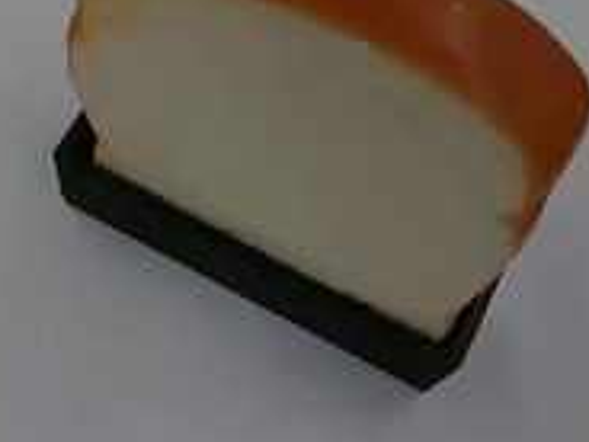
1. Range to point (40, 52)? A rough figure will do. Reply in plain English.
I'd estimate 38 cm.
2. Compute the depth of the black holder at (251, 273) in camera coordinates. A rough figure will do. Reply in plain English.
34 cm from the camera.
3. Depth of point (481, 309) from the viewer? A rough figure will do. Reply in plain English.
33 cm.
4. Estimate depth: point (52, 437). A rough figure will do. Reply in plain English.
32 cm, roughly.
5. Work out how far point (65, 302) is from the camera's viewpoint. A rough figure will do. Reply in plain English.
Around 34 cm.
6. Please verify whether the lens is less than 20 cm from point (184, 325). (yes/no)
no
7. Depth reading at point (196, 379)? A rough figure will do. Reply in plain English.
The depth is 34 cm.
